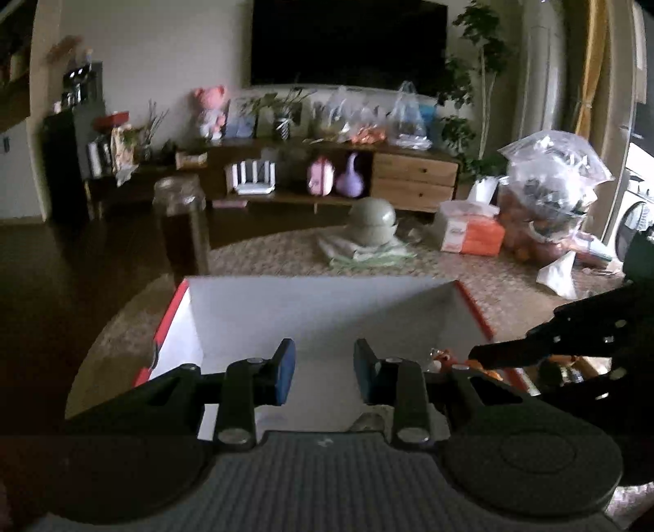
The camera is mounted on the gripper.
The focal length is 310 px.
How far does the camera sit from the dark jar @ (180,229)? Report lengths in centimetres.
That's 33.6 cm.
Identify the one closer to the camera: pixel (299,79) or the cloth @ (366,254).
It's the cloth @ (366,254).
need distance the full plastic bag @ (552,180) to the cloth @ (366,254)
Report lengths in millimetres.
402 mm or so.
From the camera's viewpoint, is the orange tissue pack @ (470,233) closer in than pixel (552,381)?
No
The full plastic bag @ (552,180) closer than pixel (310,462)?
No
